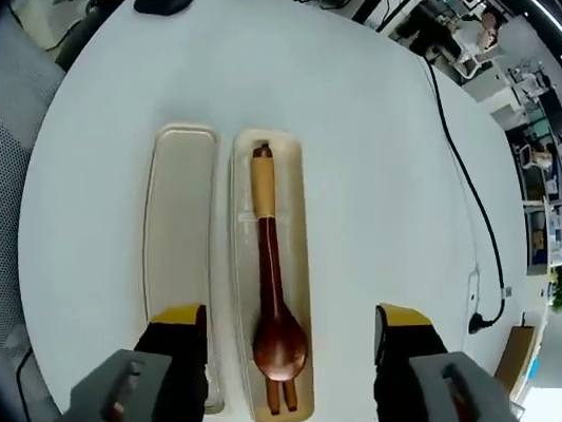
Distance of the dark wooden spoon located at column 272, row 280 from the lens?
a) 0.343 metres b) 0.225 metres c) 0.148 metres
c) 0.148 metres
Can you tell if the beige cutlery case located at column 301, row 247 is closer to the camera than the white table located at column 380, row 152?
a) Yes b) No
a) Yes
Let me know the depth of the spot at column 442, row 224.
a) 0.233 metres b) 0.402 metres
a) 0.233 metres
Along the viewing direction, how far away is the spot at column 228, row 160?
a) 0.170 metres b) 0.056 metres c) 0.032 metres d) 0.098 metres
a) 0.170 metres
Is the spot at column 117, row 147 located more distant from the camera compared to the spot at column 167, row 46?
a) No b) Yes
a) No
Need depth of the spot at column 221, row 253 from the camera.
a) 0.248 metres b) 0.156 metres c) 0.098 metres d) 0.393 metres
b) 0.156 metres
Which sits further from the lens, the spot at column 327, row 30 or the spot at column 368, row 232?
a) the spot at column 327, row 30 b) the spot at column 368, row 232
a) the spot at column 327, row 30
